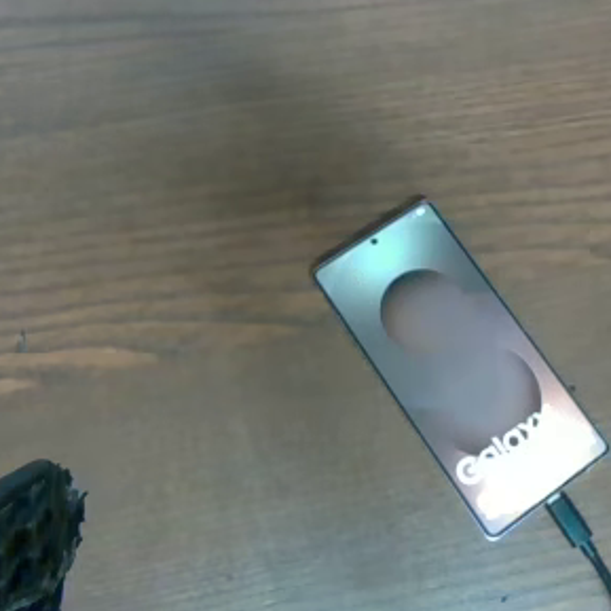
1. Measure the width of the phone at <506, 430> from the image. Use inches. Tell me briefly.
About 2.9 inches, judging by the image.
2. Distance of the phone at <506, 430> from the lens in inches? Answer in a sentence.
The phone at <506, 430> sits about 13.5 inches away.
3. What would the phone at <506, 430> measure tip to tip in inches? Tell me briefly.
About 6.5 inches.
